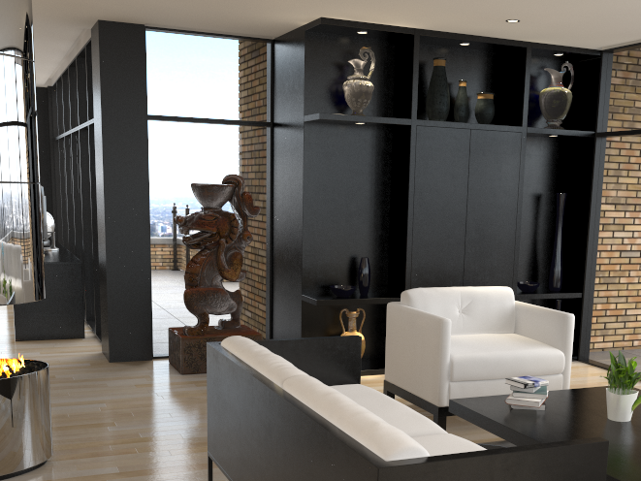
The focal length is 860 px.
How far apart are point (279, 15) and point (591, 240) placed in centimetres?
332

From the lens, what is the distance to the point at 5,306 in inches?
410

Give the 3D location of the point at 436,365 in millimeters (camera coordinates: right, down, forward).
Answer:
(715, 762, 5193)

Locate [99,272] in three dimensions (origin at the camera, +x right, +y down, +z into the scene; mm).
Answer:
(-1934, 297, 7696)

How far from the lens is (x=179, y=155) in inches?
296

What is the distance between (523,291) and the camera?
300 inches

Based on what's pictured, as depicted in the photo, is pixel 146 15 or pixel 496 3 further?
pixel 146 15

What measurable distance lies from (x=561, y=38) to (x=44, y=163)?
26.3ft

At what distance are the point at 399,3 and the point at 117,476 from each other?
11.8 ft

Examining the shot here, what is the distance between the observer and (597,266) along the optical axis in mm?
7554

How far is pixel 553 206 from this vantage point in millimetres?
7879

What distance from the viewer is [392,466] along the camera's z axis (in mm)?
2332

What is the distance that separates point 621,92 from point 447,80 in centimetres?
148

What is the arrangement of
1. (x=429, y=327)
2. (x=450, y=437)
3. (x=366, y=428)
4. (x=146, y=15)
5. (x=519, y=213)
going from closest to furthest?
(x=366, y=428) → (x=450, y=437) → (x=429, y=327) → (x=146, y=15) → (x=519, y=213)

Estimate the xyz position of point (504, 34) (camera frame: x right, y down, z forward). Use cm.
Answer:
(147, -162, 699)

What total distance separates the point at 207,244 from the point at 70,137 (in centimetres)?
435

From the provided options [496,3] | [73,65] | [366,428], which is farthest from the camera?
[73,65]

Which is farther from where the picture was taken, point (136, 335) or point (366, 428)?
point (136, 335)

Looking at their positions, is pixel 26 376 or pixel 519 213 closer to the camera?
pixel 26 376

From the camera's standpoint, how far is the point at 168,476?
4.42 meters

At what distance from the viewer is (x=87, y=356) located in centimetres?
755

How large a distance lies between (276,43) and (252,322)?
2.42 meters

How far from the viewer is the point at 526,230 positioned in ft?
25.6
